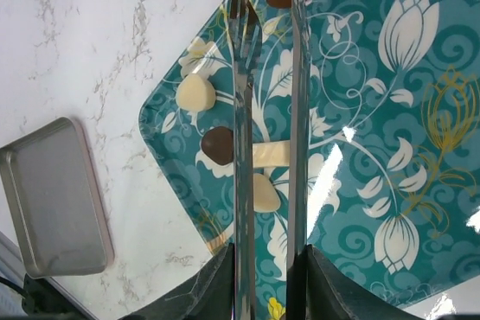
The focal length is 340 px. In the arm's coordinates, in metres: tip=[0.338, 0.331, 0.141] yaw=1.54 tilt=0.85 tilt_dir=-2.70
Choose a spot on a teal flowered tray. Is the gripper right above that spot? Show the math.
Teal flowered tray: at (430, 160)
Where the gripper would land: (344, 217)
Error right in the picture ≈ 0.057 m
Error up in the picture ≈ 0.042 m
Picture right, in the arm's axes = (cos(yaw), sin(yaw)) = (cos(1.54), sin(1.54)) = (0.031, 1.000)
Picture up, in the arm's axes = (-sin(yaw), cos(yaw)) = (-1.000, 0.031)
Move = error right × picture right + error up × picture up = 0.057 × (0.031, 1.000) + 0.042 × (-1.000, 0.031) = (-0.040, 0.058) m
New position = tip + move = (0.338, 0.331) + (-0.040, 0.058) = (0.298, 0.389) m
Distance to move = √((-0.040)² + 0.058²) = 0.070 m
Lined up (within 0.02 m)? 0.070 ≥ 0.02, so no
